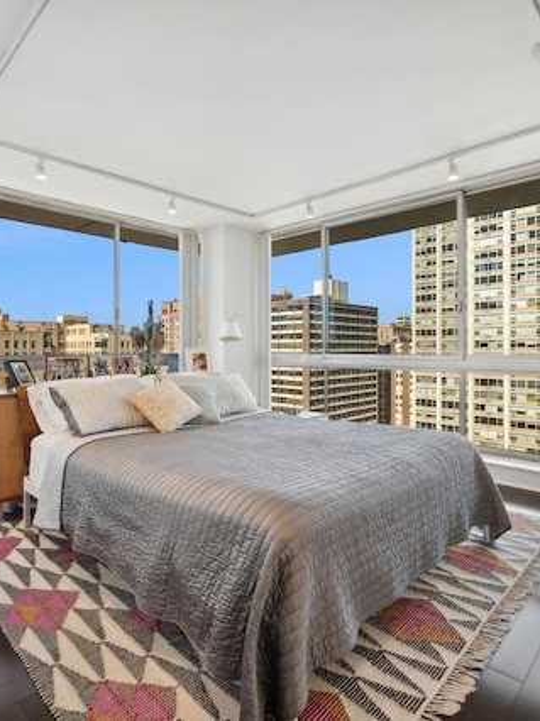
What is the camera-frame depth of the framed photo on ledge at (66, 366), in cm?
364.5
